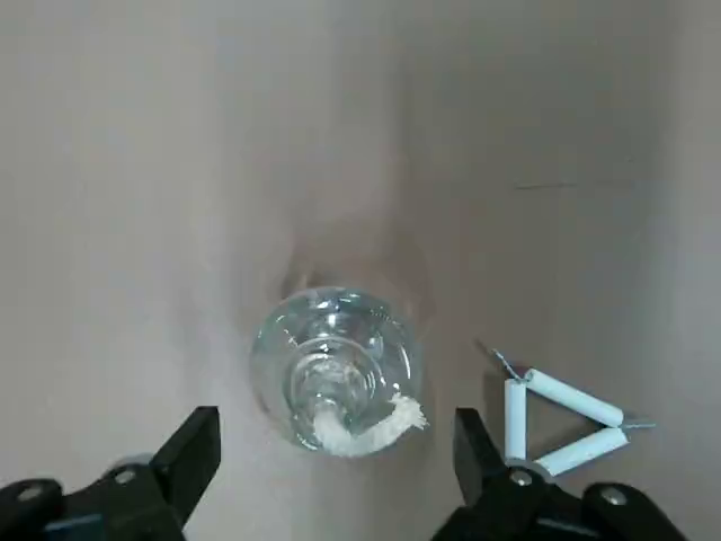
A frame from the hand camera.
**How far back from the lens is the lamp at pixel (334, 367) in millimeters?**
202

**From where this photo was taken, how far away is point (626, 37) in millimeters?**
213

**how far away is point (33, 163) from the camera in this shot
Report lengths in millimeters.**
228

